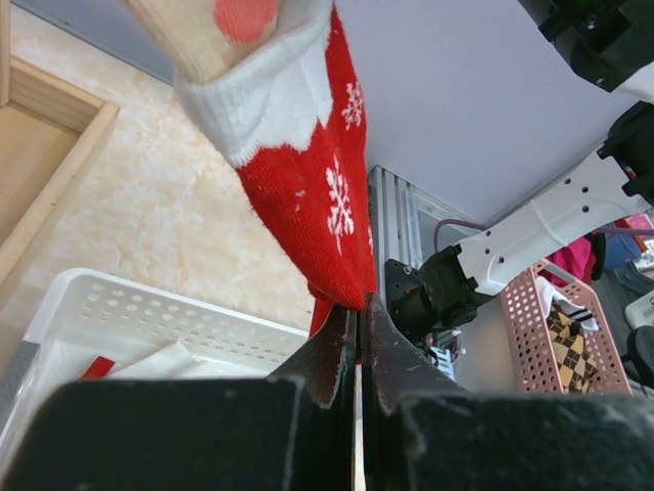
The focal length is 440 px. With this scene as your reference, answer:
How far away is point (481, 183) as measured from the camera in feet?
2.77

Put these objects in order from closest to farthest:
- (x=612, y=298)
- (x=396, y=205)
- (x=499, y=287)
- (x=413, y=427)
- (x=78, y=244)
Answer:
(x=413, y=427), (x=78, y=244), (x=499, y=287), (x=396, y=205), (x=612, y=298)

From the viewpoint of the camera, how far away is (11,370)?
290 mm

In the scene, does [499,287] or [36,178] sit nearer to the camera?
[36,178]

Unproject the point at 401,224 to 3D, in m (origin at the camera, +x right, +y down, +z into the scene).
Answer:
(0.130, -0.036, 0.762)

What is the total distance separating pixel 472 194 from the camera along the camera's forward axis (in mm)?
869

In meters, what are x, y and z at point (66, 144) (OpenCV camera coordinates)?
(-0.277, -0.107, 0.489)

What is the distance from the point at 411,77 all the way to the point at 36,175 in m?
0.52

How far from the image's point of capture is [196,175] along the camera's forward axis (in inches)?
22.70

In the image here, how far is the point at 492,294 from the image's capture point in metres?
0.51

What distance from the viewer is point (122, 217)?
19.15 inches

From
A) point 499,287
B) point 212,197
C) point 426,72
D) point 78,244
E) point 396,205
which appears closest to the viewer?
point 78,244

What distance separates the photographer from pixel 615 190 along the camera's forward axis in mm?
404

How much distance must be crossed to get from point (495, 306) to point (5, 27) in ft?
2.50

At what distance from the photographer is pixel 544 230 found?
457 mm

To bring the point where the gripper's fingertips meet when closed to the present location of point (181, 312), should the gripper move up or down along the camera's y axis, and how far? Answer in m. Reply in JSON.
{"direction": "down", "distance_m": 0.038}

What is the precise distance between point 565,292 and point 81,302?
80.0 centimetres

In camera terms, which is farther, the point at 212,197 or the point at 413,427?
the point at 212,197

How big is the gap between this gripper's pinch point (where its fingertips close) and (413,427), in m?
0.11

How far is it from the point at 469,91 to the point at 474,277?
0.35 m

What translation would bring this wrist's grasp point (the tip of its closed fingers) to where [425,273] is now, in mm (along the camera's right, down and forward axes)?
(115, 17, 408)

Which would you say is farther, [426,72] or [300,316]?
[426,72]

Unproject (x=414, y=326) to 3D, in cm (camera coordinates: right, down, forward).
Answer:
(12.0, 11.1, 59.5)

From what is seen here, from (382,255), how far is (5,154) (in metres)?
0.48

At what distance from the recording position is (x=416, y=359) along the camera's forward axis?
88mm

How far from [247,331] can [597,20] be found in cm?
35.2

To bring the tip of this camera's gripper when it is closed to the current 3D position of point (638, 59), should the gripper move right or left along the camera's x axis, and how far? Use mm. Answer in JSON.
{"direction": "right", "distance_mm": 156}
